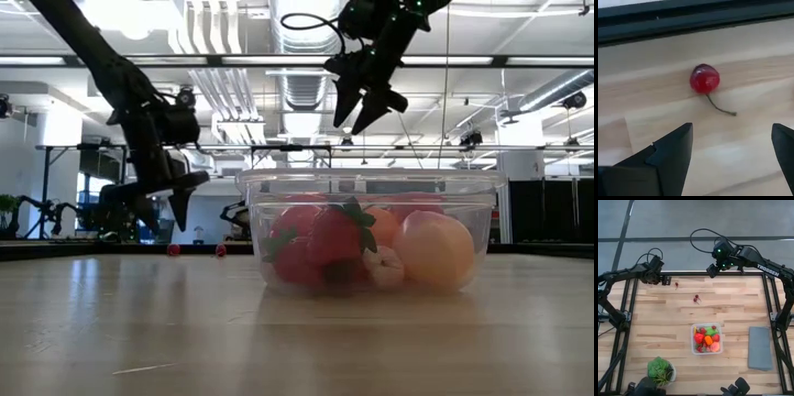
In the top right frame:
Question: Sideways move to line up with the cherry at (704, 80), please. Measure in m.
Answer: For the cherry at (704, 80): 0.020 m to the left.

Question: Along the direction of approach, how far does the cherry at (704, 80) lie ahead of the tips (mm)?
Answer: That'd be 34 mm.

